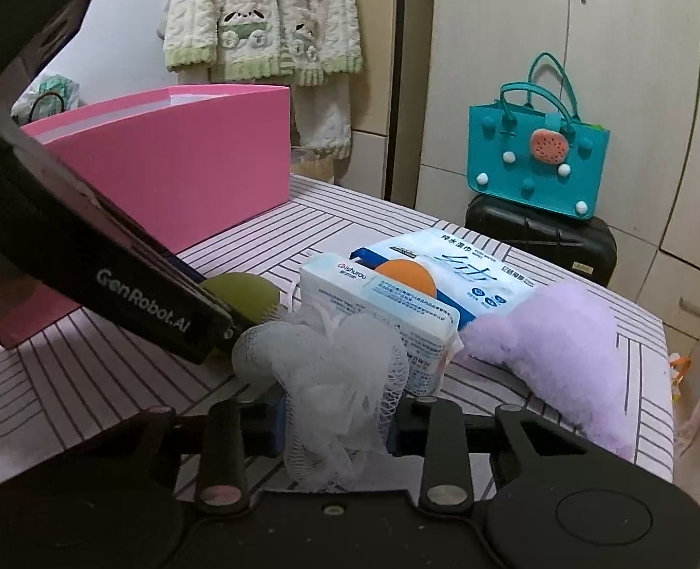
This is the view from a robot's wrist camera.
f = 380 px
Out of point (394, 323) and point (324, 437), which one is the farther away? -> Point (394, 323) is further.
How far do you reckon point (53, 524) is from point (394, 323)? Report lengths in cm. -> I'd say 13.9 centimeters.
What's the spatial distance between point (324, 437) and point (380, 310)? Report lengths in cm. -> Around 6.9 centimeters, point to point.
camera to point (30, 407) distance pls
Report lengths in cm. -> It's about 13.6 centimeters away.
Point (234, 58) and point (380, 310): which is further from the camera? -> It would be point (234, 58).
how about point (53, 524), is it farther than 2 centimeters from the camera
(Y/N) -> Y
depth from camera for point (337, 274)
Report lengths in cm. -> 17.9 centimeters from the camera.
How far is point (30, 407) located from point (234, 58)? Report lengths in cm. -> roughly 93.4 centimeters
